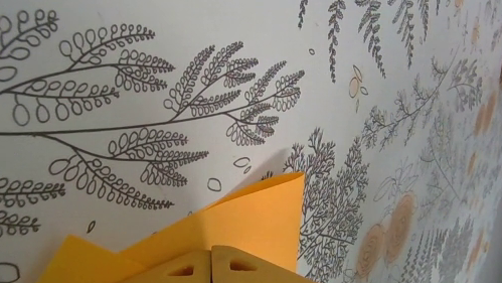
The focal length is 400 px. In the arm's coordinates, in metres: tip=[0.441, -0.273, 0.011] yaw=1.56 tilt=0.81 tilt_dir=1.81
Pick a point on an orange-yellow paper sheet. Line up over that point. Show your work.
Orange-yellow paper sheet: at (258, 219)
Where the gripper would land: (201, 263)
Offset right in the picture ≈ 0.020 m
Offset up in the picture ≈ 0.004 m
Picture right, in the arm's axes = (cos(yaw), sin(yaw)) = (cos(1.56), sin(1.56)) = (0.011, 1.000)
Picture up, in the arm's axes = (-sin(yaw), cos(yaw)) = (-1.000, 0.011)
Move = offset right × picture right + offset up × picture up = 0.020 × (0.011, 1.000) + 0.004 × (-1.000, 0.011) = (-0.004, 0.020) m
Goal = tip + move = (0.441, -0.273) + (-0.004, 0.020) = (0.437, -0.253) m
Length of the move = √((-0.004)² + 0.020²) = 0.02040 m
Lined up before moving (within 0.02 m)? 0.02040 ≥ 0.02, so no
